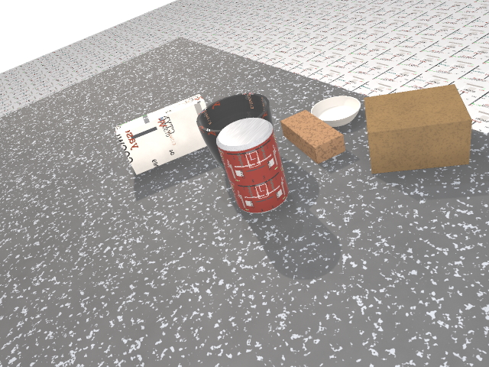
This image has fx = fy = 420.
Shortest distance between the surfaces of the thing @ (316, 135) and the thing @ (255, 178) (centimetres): 6
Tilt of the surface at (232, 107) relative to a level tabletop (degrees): 86
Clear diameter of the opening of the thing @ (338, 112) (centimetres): 8
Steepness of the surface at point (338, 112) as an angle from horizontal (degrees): 0
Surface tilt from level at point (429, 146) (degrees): 90
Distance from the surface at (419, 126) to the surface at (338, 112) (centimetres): 21
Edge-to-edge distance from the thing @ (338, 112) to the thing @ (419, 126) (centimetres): 4
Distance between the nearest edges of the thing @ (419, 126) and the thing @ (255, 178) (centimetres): 11
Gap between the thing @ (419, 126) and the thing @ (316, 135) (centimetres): 3
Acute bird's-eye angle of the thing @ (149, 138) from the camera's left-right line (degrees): 20
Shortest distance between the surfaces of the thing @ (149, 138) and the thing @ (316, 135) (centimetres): 12
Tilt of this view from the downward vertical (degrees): 55
